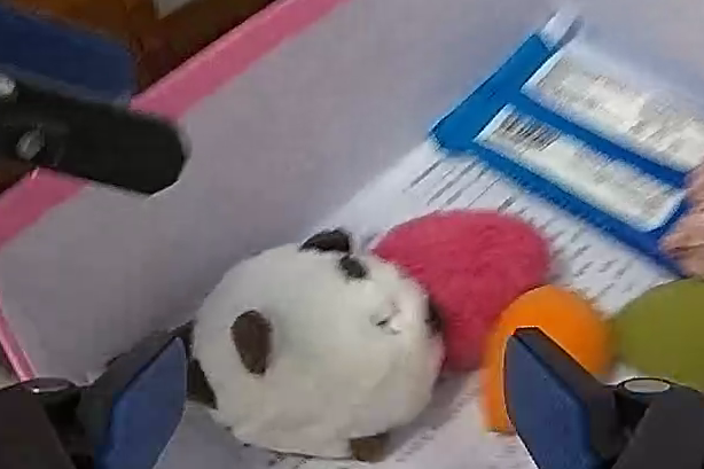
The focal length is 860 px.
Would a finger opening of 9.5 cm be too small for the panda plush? no
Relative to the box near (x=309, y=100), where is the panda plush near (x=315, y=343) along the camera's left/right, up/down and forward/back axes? right: 0.5 cm, down: 7.7 cm, back: 7.9 cm
